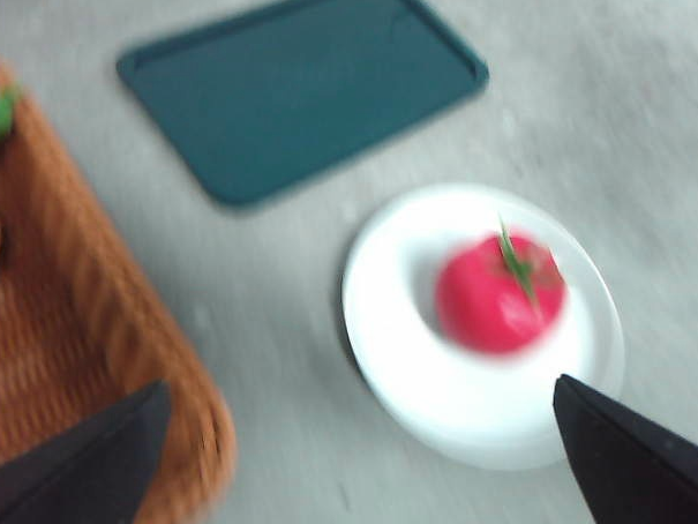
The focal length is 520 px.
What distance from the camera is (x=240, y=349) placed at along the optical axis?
0.32 m

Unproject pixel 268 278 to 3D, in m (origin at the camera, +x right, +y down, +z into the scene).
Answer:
(-0.052, 0.011, 0.341)

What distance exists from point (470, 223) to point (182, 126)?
0.22 m

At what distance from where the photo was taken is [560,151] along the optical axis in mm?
435

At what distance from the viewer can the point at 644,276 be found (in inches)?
15.51

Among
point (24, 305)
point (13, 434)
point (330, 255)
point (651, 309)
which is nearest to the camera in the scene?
point (13, 434)

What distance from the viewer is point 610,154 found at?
0.44 meters

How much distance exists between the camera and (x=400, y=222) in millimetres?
364

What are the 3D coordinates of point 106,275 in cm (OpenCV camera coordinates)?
(-11.9, 0.7, 26.2)

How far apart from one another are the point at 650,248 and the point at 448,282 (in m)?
0.21

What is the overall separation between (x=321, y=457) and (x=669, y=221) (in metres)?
0.34

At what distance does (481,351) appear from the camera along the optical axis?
311mm

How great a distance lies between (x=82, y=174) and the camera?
13.82 inches

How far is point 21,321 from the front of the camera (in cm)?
29.4

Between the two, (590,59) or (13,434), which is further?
(590,59)

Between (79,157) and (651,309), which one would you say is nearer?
(79,157)

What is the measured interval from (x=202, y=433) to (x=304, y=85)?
0.28 m

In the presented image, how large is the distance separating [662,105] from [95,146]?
48.4 centimetres

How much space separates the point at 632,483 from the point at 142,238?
0.31m

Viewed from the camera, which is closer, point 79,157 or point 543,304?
point 543,304

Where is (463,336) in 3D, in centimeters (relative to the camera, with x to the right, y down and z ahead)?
(6.8, 4.4, 30.8)

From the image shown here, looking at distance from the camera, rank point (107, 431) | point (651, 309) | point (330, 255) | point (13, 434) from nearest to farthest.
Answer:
point (107, 431), point (13, 434), point (330, 255), point (651, 309)

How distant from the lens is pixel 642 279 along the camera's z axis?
392 mm
